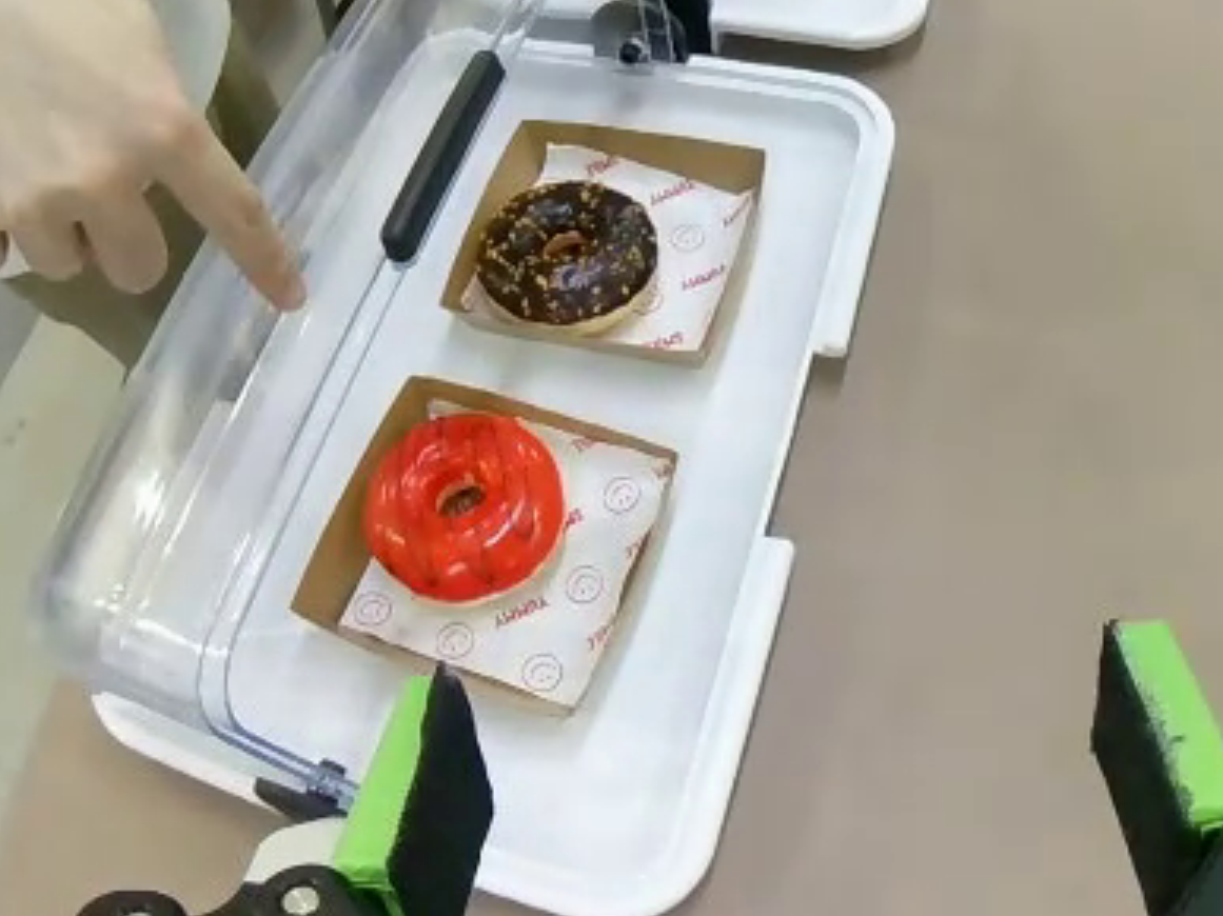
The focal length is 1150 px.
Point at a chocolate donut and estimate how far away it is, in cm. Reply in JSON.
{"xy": [573, 251], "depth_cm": 57.8}
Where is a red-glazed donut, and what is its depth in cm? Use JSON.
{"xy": [469, 494], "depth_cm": 51.8}
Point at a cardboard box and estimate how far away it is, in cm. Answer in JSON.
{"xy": [728, 165], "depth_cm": 61.0}
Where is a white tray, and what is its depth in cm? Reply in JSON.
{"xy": [614, 788], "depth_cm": 45.5}
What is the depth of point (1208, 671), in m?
0.466
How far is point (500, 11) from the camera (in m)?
0.452
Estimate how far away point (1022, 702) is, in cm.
47.0
